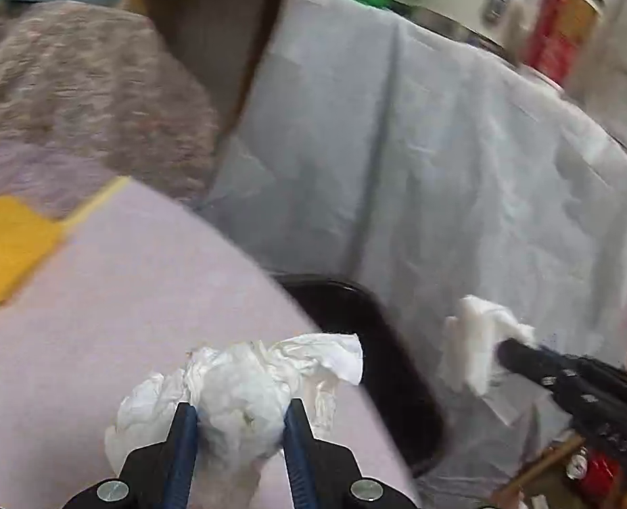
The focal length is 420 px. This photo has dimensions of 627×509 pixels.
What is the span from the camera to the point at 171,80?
79.7 centimetres

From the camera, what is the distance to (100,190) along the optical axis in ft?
1.018

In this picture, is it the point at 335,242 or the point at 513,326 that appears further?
the point at 335,242

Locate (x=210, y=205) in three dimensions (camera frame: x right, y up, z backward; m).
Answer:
(-0.201, 0.100, -0.800)

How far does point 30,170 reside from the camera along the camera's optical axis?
303 millimetres

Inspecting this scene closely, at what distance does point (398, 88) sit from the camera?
563mm

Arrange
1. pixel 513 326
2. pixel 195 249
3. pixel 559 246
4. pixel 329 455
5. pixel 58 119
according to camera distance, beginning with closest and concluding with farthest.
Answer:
pixel 329 455 < pixel 513 326 < pixel 195 249 < pixel 559 246 < pixel 58 119

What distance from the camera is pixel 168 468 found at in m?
0.078

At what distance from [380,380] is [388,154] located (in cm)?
32.0

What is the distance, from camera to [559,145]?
0.449 metres

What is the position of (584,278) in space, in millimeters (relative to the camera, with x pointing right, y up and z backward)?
(340, -16, -438)

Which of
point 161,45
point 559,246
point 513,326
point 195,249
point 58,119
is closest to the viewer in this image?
point 513,326

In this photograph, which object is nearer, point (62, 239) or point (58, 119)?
point (62, 239)

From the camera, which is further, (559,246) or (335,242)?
(335,242)

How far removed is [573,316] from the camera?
1.454ft

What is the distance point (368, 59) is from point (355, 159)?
16.0 centimetres

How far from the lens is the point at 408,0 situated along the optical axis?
567mm

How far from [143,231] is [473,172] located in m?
0.412

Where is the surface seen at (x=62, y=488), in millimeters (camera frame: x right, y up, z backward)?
(-105, -99, -133)

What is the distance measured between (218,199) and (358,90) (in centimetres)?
34.8

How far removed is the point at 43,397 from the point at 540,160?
55.4 cm

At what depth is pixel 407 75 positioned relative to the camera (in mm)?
552

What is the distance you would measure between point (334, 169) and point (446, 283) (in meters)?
0.248
